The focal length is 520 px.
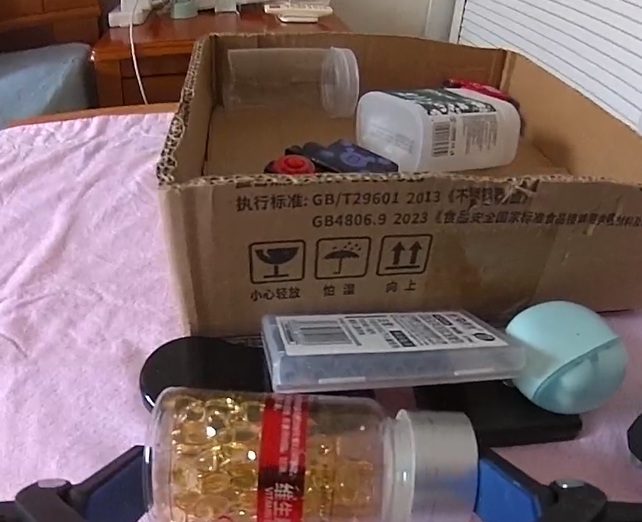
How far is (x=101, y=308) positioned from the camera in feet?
0.75

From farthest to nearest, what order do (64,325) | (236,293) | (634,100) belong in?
(634,100)
(64,325)
(236,293)

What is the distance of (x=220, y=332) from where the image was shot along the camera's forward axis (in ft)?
0.68

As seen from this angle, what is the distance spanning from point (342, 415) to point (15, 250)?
0.727ft

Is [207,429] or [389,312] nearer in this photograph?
[207,429]

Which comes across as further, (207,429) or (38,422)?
(38,422)

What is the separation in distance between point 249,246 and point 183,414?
7.0 cm

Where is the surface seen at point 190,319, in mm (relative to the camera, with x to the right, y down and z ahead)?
(-51, 23, 201)

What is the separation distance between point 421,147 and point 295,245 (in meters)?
0.12

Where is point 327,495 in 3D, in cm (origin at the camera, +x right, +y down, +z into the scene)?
(0.2, 6.2, 12.9)

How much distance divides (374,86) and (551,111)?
0.461 ft

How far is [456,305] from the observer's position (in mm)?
221

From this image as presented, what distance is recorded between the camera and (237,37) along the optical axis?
0.37 metres

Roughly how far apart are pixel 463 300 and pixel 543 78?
0.24 meters

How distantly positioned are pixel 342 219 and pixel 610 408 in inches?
5.74

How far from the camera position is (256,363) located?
194mm

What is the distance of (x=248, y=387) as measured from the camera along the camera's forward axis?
18.5 centimetres

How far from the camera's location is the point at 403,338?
0.574 feet

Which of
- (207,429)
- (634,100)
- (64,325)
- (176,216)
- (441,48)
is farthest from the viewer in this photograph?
(634,100)

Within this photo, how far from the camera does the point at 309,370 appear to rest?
0.509ft

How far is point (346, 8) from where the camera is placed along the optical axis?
3.997 feet

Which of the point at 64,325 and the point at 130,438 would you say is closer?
the point at 130,438

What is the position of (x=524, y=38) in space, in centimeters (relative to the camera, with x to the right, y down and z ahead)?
(41.0, -46.6, 94.5)
